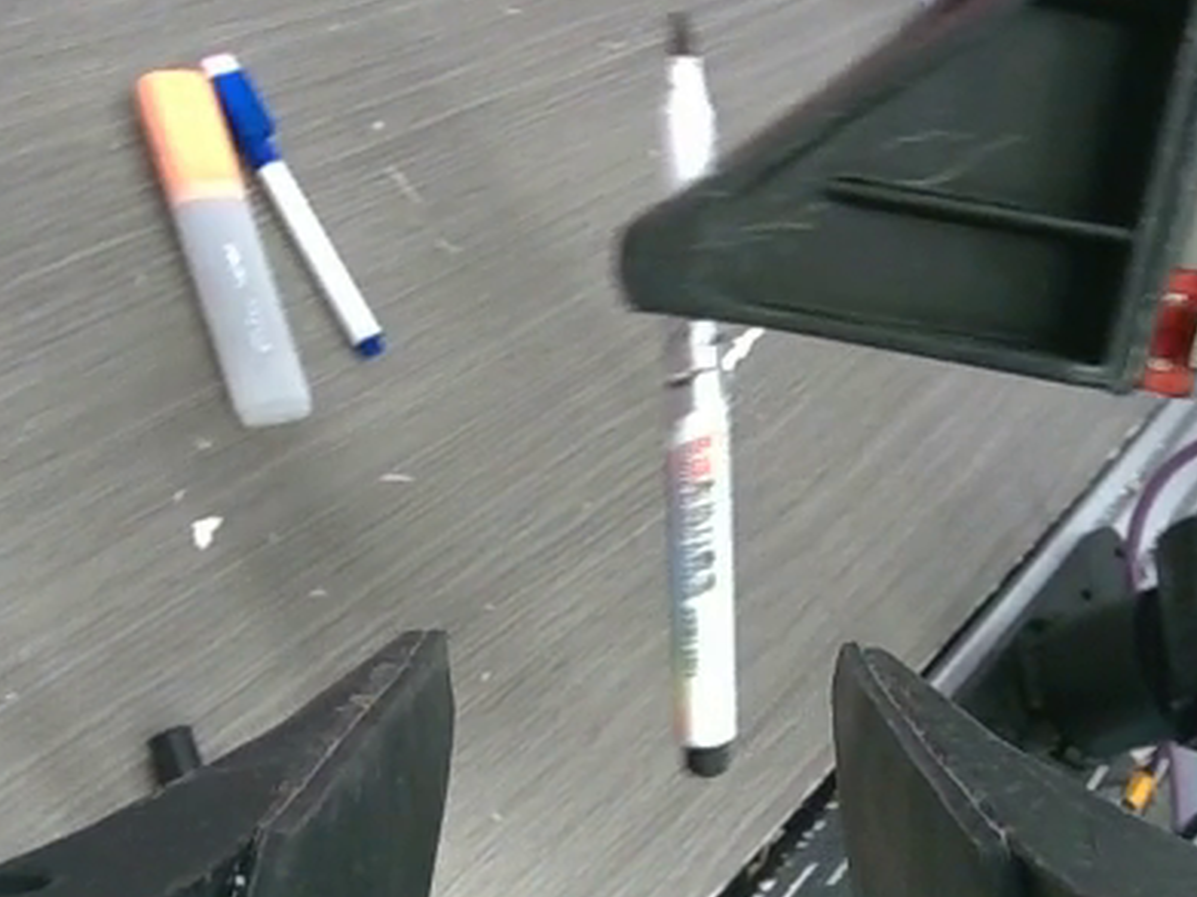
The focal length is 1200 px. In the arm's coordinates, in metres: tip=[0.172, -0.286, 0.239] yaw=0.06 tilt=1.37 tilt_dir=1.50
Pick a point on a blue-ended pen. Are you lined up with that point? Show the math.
Blue-ended pen: pixel (249, 123)
Going straight down, the gripper lands at: (194, 894)
Offset right in the picture: about -0.028 m, ignoring height (the point only appears right of the landing spot because of the viewpoint)
Offset up in the picture: about 0.238 m
Picture right, in the arm's axes = (cos(yaw), sin(yaw)) = (cos(0.06), sin(0.06)) = (0.998, 0.060)
Picture up, in the arm's axes = (-sin(yaw), cos(yaw)) = (-0.060, 0.998)
Move = offset right * picture right + offset up * picture up = -0.028 * (0.998, 0.060) + 0.238 * (-0.060, 0.998) = (-0.042, 0.236) m
Target = tip + move = (0.172, -0.286) + (-0.042, 0.236) = (0.130, -0.050) m
Length of the move = sqrt((-0.042)^2 + 0.236^2) = 0.240 m
Lined up (within 0.02 m)? 0.240 >= 0.02, so no
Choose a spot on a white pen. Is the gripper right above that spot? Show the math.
White pen: pixel (693, 353)
Going straight down, the gripper lands at: (194, 894)
Offset right in the picture: about 0.022 m
Offset up in the picture: about 0.065 m
Picture right, in the arm's axes = (cos(yaw), sin(yaw)) = (cos(0.06), sin(0.06)) = (0.998, 0.060)
Picture up, in the arm's axes = (-sin(yaw), cos(yaw)) = (-0.060, 0.998)
Move = offset right * picture right + offset up * picture up = 0.022 * (0.998, 0.060) + 0.065 * (-0.060, 0.998) = (0.018, 0.066) m
Target = tip + move = (0.172, -0.286) + (0.018, 0.066) = (0.190, -0.220) m
Length of the move = sqrt(0.018^2 + 0.066^2) = 0.068 m
Lined up (within 0.02 m)? 0.068 >= 0.02, so no
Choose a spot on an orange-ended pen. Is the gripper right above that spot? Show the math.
Orange-ended pen: pixel (182, 114)
Going straight down, the gripper lands at: (194, 894)
Offset right in the picture: about -0.049 m
Offset up in the picture: about 0.226 m
Picture right, in the arm's axes = (cos(yaw), sin(yaw)) = (cos(0.06), sin(0.06)) = (0.998, 0.060)
Picture up, in the arm's axes = (-sin(yaw), cos(yaw)) = (-0.060, 0.998)
Move = offset right * picture right + offset up * picture up = -0.049 * (0.998, 0.060) + 0.226 * (-0.060, 0.998) = (-0.062, 0.223) m
Target = tip + move = (0.172, -0.286) + (-0.062, 0.223) = (0.110, -0.063) m
Length of the move = sqrt((-0.062)^2 + 0.223^2) = 0.231 m
Lined up (within 0.02 m)? 0.231 >= 0.02, so no
